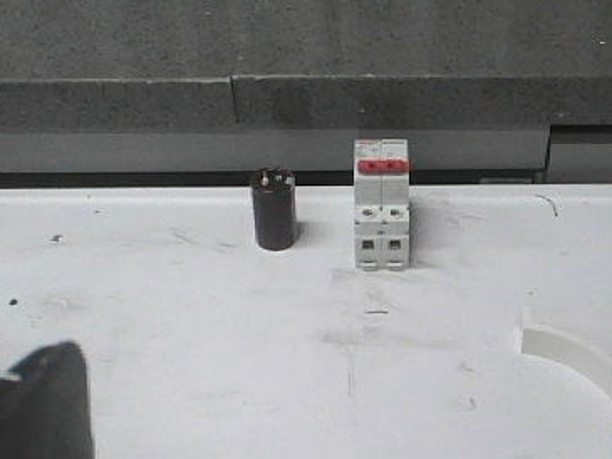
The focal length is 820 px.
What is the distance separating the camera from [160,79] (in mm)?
573

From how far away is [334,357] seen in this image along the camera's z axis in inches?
19.31

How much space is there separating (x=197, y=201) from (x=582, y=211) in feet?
0.919

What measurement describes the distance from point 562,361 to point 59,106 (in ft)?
1.242

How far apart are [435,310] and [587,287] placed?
0.328 ft

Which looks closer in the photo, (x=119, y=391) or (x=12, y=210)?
(x=119, y=391)

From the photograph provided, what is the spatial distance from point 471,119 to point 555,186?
8.9cm

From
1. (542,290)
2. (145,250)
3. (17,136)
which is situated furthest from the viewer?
(17,136)

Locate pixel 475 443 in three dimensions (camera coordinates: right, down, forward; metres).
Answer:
(0.089, 0.111, 0.438)

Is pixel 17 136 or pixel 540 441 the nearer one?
pixel 540 441

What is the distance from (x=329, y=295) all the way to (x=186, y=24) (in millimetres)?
252

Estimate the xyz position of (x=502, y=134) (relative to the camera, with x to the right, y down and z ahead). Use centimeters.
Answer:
(14.3, -6.9, 59.1)

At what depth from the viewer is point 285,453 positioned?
0.442 meters

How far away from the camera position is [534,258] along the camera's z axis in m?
0.546

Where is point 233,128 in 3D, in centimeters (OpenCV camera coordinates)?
(-5.3, -7.4, 60.3)

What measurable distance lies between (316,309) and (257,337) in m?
0.042

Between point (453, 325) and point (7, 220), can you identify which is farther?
point (7, 220)

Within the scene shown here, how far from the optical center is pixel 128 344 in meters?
0.510

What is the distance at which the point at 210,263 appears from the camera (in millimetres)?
562

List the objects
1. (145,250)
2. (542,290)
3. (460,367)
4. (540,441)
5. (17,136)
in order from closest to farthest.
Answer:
(540,441) < (460,367) < (542,290) < (145,250) < (17,136)

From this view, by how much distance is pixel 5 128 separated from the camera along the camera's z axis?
0.606m

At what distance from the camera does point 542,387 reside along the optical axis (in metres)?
0.464

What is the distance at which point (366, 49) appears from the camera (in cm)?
58.9
